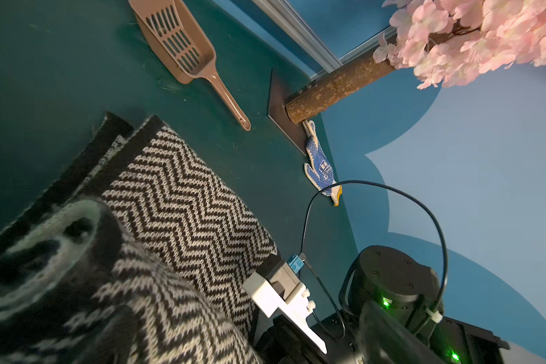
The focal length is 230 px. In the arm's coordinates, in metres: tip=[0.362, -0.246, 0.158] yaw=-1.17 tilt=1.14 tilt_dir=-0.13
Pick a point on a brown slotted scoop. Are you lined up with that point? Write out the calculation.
Brown slotted scoop: at (176, 39)
Going straight down, the gripper lands at: (169, 294)
Error right in the image ≈ 0.001 m
Error up in the image ≈ 0.260 m
Image right, in the arm's axes = (cos(yaw), sin(yaw)) = (cos(-1.17), sin(-1.17)) = (0.390, -0.921)
Image up, in the arm's axes = (-sin(yaw), cos(yaw)) = (0.921, 0.390)
Move = error right * image right + error up * image up = 0.001 * (0.390, -0.921) + 0.260 * (0.921, 0.390) = (0.240, 0.100) m
New position = tip + move = (0.362, -0.246) + (0.240, 0.100) = (0.602, -0.146) m
Distance to move = sqrt(0.240^2 + 0.100^2) = 0.260 m
Lined up (within 0.02 m)? 0.260 >= 0.02, so no
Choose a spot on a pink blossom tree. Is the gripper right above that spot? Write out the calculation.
Pink blossom tree: at (337, 87)
Going straight down, the gripper lands at: (169, 294)
Error right in the image ≈ 0.266 m
Error up in the image ≈ 0.308 m
Image right, in the arm's axes = (cos(yaw), sin(yaw)) = (cos(-1.17), sin(-1.17)) = (0.390, -0.921)
Image up, in the arm's axes = (-sin(yaw), cos(yaw)) = (0.921, 0.390)
Move = error right * image right + error up * image up = 0.266 * (0.390, -0.921) + 0.308 * (0.921, 0.390) = (0.387, -0.125) m
New position = tip + move = (0.362, -0.246) + (0.387, -0.125) = (0.749, -0.371) m
Distance to move = sqrt(0.387^2 + (-0.125)^2) = 0.407 m
Lined up (within 0.02 m)? 0.407 >= 0.02, so no
